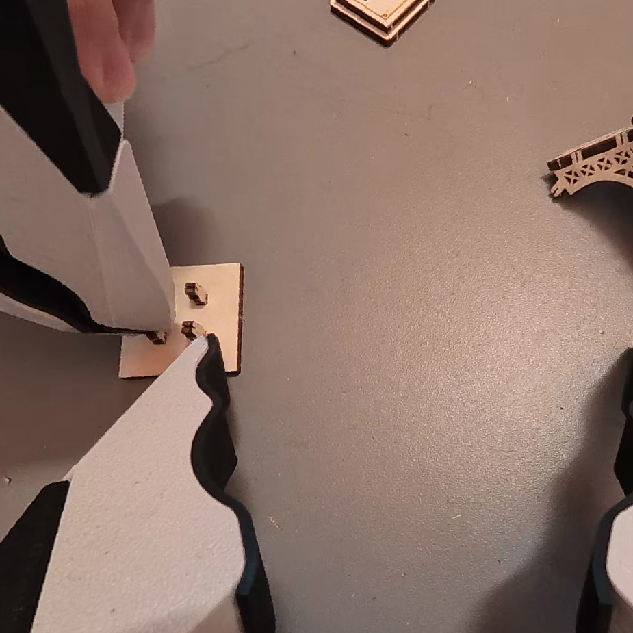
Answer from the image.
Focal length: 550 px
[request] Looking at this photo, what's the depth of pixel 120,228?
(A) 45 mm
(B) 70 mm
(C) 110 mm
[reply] C
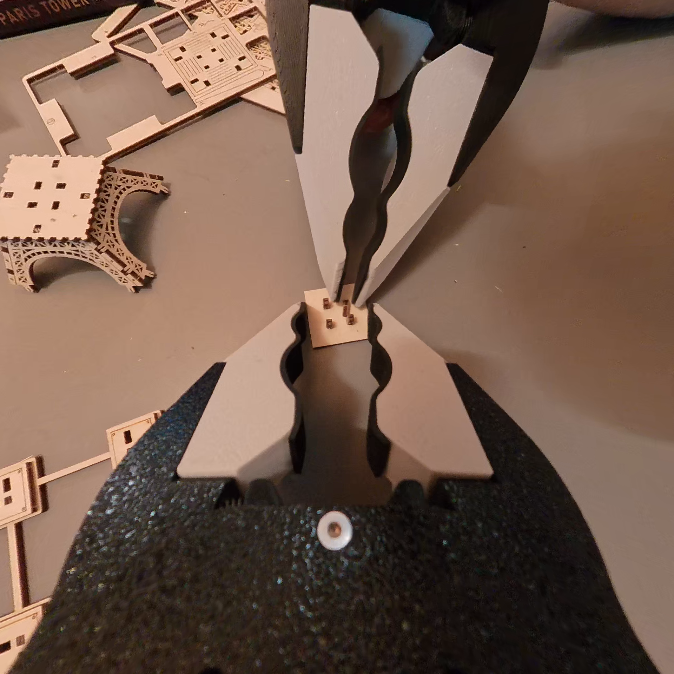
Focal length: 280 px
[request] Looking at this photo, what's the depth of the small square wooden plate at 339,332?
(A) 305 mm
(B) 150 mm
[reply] B
